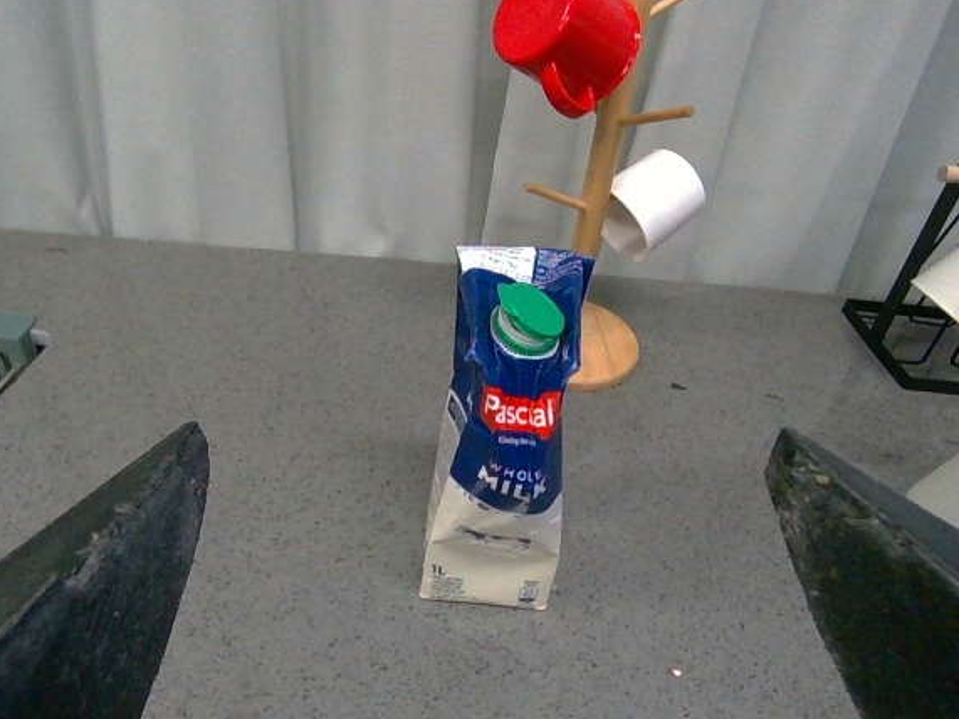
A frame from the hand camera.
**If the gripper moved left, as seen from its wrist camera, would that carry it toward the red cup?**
no

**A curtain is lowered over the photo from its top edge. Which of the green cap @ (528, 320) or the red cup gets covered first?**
the red cup

